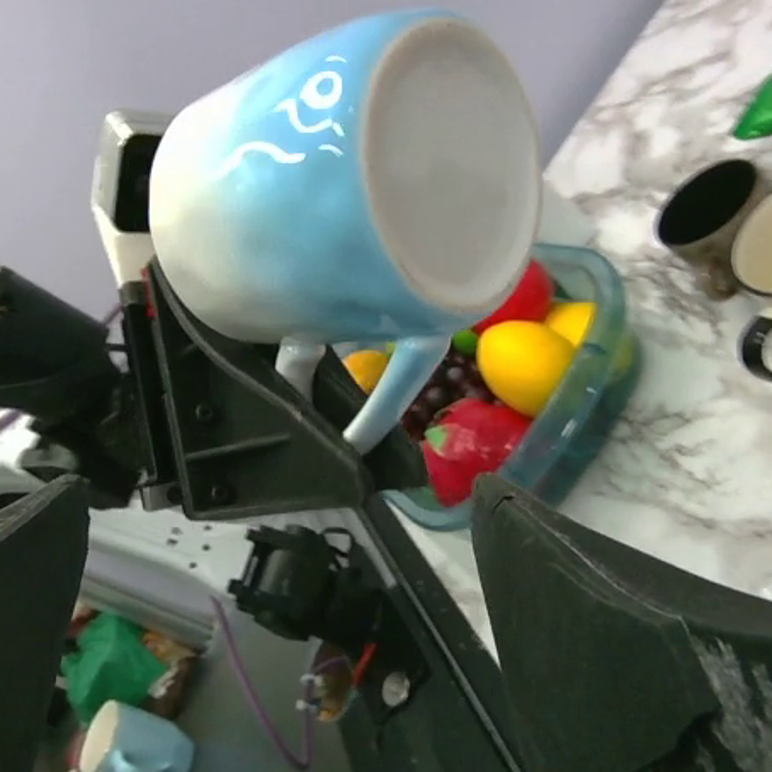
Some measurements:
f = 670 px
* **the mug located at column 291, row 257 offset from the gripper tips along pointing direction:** 47 mm
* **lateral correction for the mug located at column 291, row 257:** right: 3 mm
